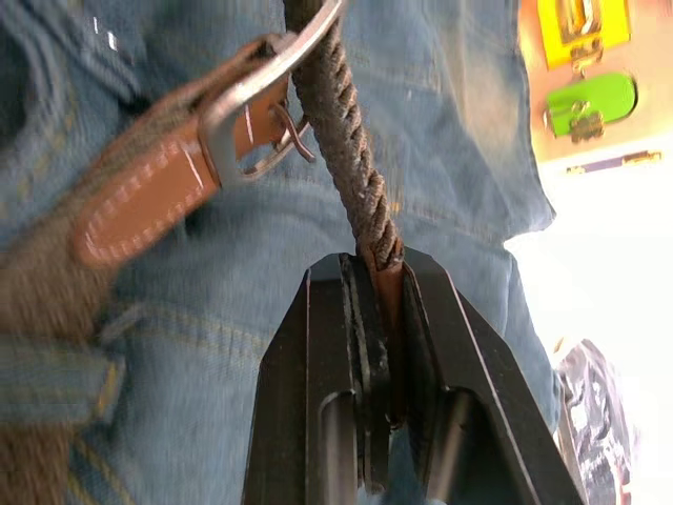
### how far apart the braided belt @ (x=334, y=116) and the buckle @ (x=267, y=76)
Around 1.4 centimeters.

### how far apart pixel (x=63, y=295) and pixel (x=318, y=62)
Around 7.7 centimeters.

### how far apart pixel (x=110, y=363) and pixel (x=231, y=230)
Around 5.7 centimeters.

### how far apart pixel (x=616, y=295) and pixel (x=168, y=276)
Around 54.8 centimeters.

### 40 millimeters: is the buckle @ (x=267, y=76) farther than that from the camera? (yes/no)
Yes.

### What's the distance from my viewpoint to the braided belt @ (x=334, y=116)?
Around 7.6 centimeters.

